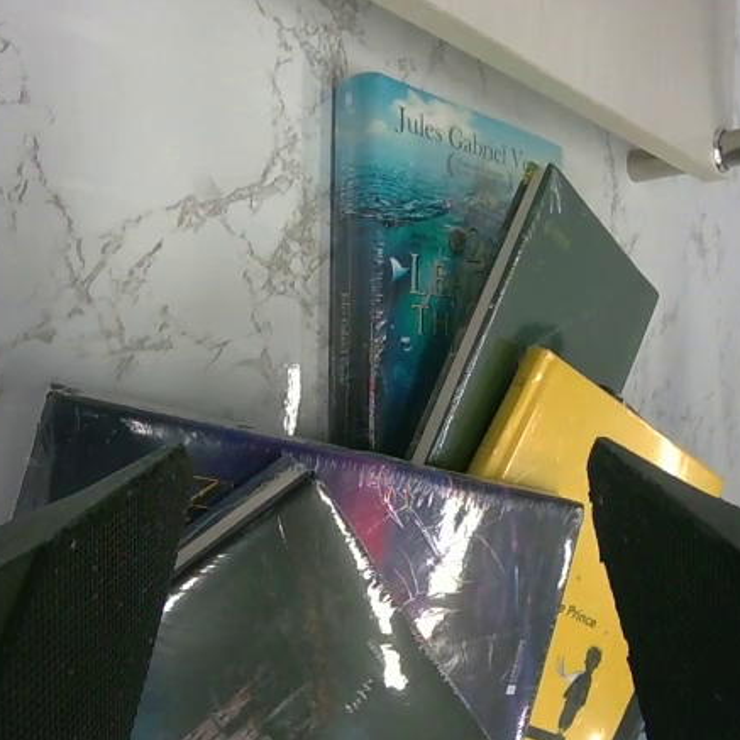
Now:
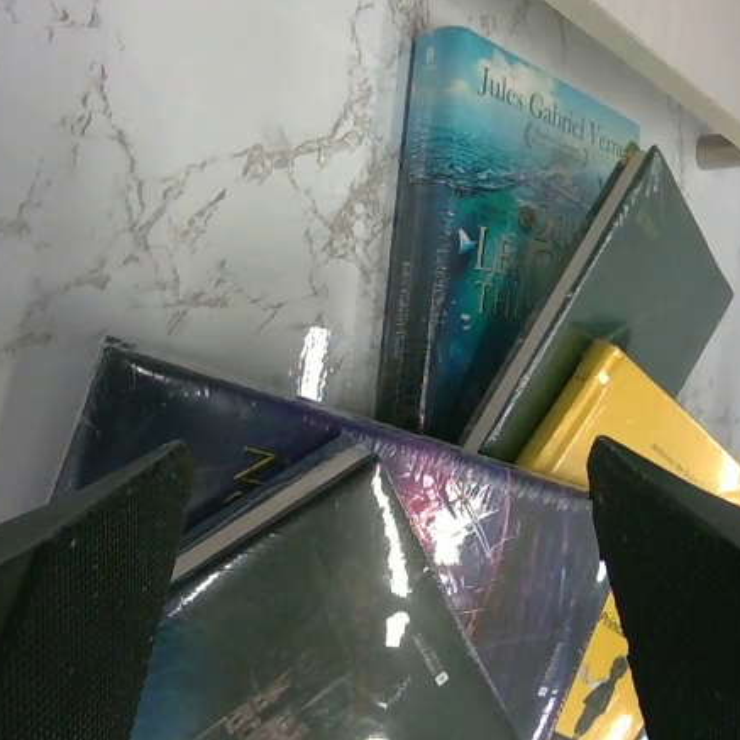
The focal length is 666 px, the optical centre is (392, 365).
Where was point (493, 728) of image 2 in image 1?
[459, 730]
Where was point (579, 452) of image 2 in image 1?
[527, 455]
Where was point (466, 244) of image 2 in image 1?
[399, 271]
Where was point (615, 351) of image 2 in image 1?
[548, 354]
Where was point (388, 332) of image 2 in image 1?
[334, 360]
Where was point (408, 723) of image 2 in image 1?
[373, 729]
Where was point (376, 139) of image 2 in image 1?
[306, 181]
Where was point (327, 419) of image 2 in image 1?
[267, 442]
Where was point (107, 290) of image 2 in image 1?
[54, 342]
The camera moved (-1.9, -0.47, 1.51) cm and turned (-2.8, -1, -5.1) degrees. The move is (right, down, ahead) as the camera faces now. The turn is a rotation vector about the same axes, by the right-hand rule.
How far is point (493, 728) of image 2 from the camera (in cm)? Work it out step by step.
Same point in image 1: (459, 730)
Lens distortion: small
Corrected for the turn = (459, 730) rotated by (2.8, 1, 5.1) degrees = (438, 694)
Shift in x = 438 - 493 = -55 px
Pixels from centre = 438 - 392 = 46 px
Depth = (focal length × move right - pixels from centre × move ahead) / shift = (666 × (-1.9) - 46 × 1.51) / (-55) = (-1265.4 - 69.46) / (-55) = -1334.86 / (-55) = 24.3 cm
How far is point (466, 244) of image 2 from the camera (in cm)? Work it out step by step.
Same point in image 1: (399, 271)
Lens distortion: small
Corrected for the turn = (399, 271) rotated by (2.8, 1, 5.1) degrees = (421, 239)
Shift in x = 421 - 466 = -45 px
Pixels from centre = 421 - 392 = 29 px
Depth = (focal length × move right - pixels from centre × move ahead) / shift = (666 × (-1.9) - 29 × 1.51) / (-45) = (-1265.4 - 43.79) / (-45) = -1309.19 / (-45) = 29.1 cm
